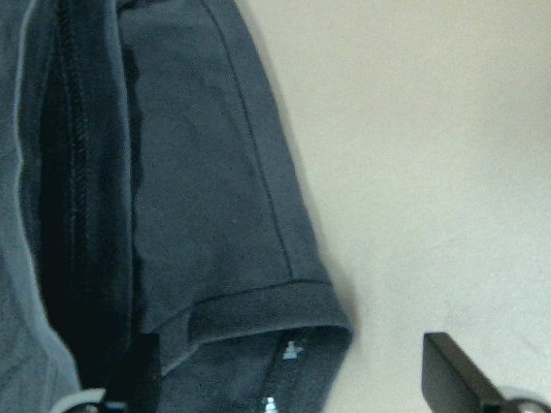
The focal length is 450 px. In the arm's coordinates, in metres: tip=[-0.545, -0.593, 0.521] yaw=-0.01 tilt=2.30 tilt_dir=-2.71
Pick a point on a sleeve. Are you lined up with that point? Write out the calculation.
Sleeve: at (226, 191)
Where the gripper would land if it went straight down: (290, 345)
Error right in the image ~ -0.051 m
Error up in the image ~ -0.067 m (measured in the arm's xy plane; from this camera angle, the point appears above the landing spot)
Image right, in the arm's axes = (cos(yaw), sin(yaw)) = (cos(-0.01), sin(-0.01)) = (1.000, -0.010)
Image up, in the arm's axes = (-sin(yaw), cos(yaw)) = (0.010, 1.000)
Move = error right * image right + error up * image up = -0.051 * (1.000, -0.010) + (-0.067) * (0.010, 1.000) = (-0.052, -0.066) m
Target = tip + move = (-0.545, -0.593) + (-0.052, -0.066) = (-0.597, -0.659) m
Distance to move = sqrt((-0.052)**2 + (-0.066)**2) = 0.084 m
Lined up (within 0.02 m)? 0.084 >= 0.02, so no
